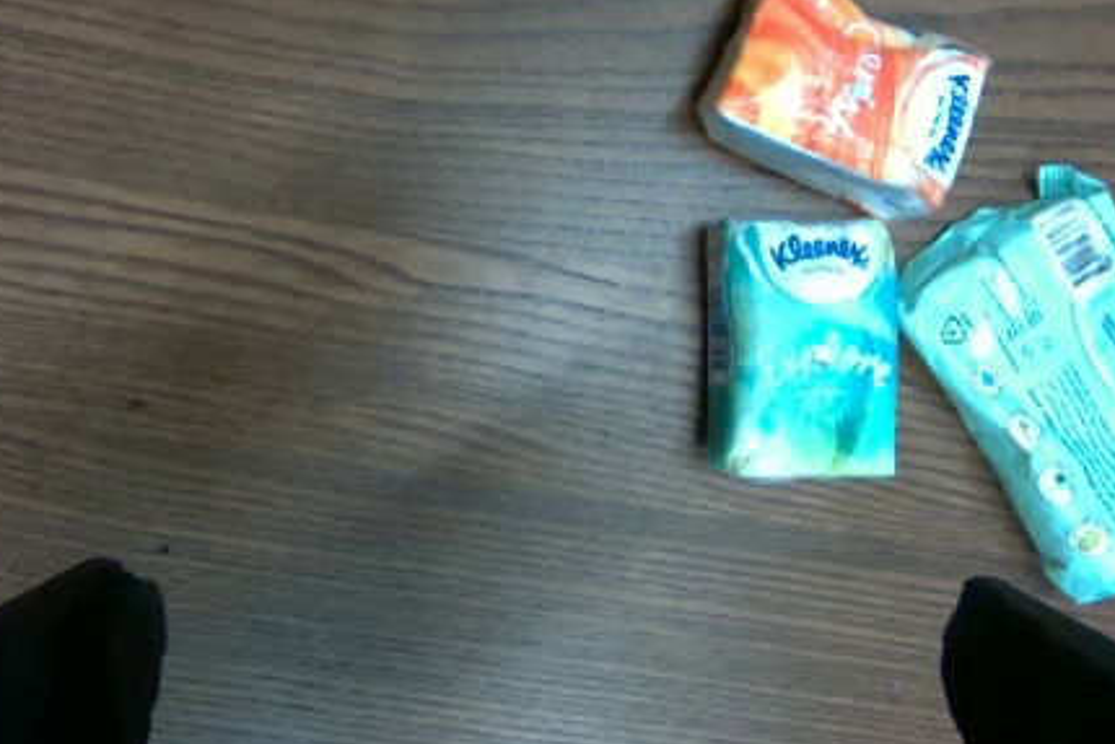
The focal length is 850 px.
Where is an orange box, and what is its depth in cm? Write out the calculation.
Position in the image: (844, 94)
Endpoints: (735, 39), (960, 156)
Span in the image = √((960 − 735)² + (156 − 39)²) = 254 px
Actual span ≈ 7.4 cm
Depth = focal length × actual span / span in the image = 850 × 7.4 / 254 = 24.8 cm
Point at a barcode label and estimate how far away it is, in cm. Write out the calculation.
Position in the image: (1069, 226)
Endpoints: (1058, 208), (1100, 282)
Span in the image = √((1100 − 1058)² + (282 − 208)²) = 85 px
Actual span ≈ 2.6 cm
Depth = focal length × actual span / span in the image = 850 × 2.6 / 85 = 26.0 cm
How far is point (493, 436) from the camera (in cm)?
25.9
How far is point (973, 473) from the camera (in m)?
0.276
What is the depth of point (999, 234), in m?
0.257
